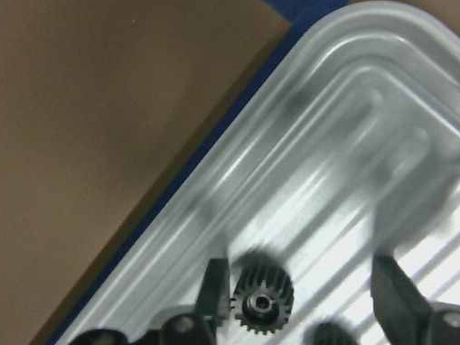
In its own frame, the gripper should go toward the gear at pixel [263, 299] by 14 millimetres to the left and 1 millimetre down.
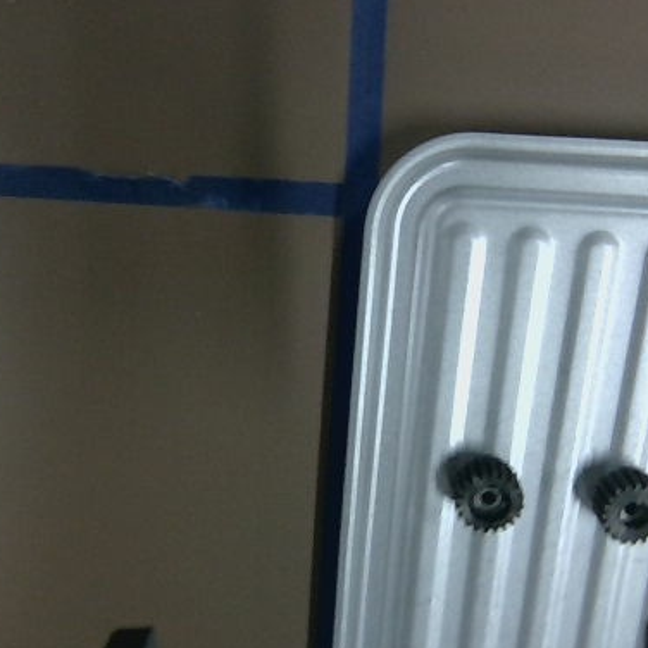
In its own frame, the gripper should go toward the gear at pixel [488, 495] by 36 millimetres to the right and 3 millimetres up.
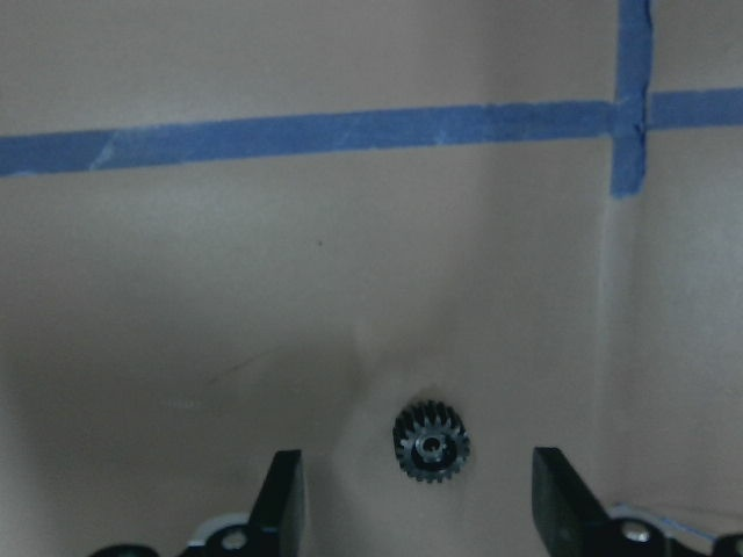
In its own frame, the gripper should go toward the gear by 4 millimetres to the right and 12 millimetres up.
